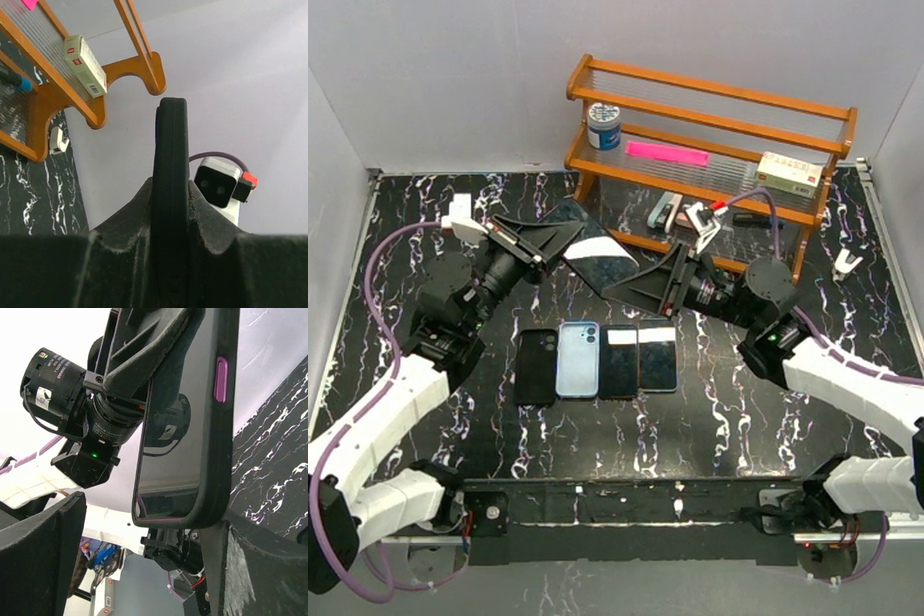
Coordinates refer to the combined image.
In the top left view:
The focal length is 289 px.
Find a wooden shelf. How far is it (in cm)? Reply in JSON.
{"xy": [40, 124], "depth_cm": 60.5}
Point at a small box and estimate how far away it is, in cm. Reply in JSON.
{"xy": [84, 68], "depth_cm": 52.0}
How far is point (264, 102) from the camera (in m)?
0.763
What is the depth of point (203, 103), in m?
0.789
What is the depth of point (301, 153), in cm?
74.0
